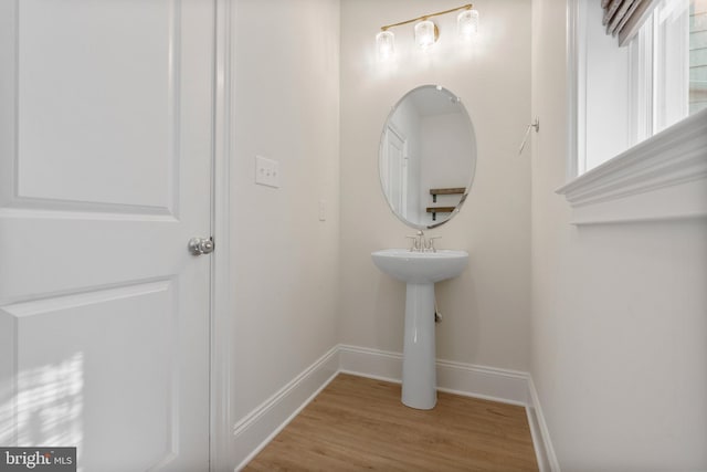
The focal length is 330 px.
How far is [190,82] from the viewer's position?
1.07 meters

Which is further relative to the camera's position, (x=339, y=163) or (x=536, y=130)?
(x=339, y=163)

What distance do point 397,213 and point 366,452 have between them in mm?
1280

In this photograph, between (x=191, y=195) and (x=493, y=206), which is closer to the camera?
(x=191, y=195)

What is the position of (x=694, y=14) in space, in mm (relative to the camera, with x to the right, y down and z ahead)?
(634, -411, 605)

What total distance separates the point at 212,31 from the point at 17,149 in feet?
2.43

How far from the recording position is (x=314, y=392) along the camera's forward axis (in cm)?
184

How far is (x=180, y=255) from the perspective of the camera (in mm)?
1048

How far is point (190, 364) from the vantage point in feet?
3.56

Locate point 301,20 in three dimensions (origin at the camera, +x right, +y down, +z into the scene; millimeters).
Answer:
(-280, -1148, 1732)

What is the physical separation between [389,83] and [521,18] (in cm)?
79

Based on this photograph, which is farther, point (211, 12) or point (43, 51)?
point (211, 12)

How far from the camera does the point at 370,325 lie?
2129 millimetres

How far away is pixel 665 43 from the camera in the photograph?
717mm

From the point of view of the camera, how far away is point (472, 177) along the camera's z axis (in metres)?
1.92

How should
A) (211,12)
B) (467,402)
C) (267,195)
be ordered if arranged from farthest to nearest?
(467,402)
(267,195)
(211,12)

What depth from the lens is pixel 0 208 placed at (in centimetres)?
67

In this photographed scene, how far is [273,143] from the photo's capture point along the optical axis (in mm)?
1493

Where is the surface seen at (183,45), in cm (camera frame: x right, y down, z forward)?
(-55, -61, 105)

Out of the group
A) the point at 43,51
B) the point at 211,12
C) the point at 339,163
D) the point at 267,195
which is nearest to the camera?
the point at 43,51

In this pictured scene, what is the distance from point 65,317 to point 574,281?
4.23ft

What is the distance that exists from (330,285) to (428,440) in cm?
99

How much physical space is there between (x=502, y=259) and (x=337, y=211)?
1054 mm
